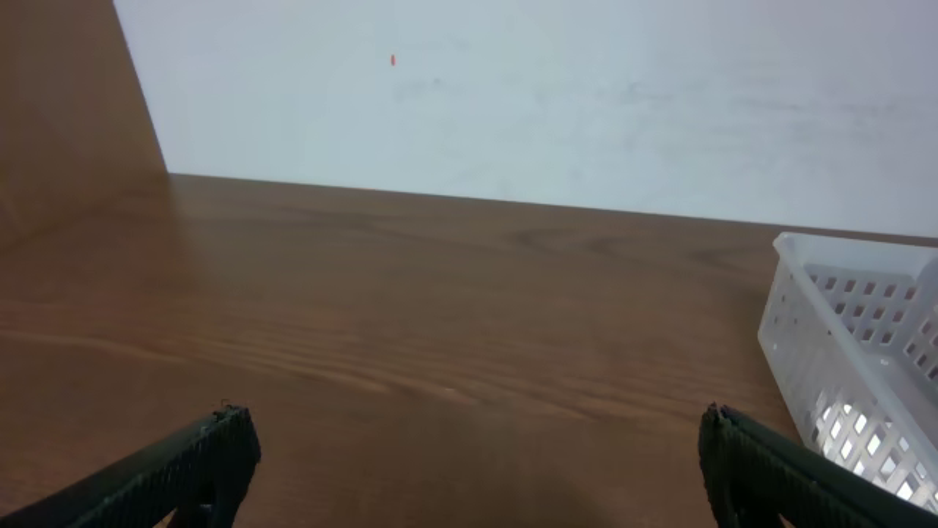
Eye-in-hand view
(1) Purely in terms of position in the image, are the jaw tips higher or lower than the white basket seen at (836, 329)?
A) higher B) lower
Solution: B) lower
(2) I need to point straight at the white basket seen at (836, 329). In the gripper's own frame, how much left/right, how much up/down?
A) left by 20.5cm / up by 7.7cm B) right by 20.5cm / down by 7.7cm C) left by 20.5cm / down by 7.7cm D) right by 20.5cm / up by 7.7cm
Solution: B) right by 20.5cm / down by 7.7cm
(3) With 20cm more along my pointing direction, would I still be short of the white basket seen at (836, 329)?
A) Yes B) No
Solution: B) No
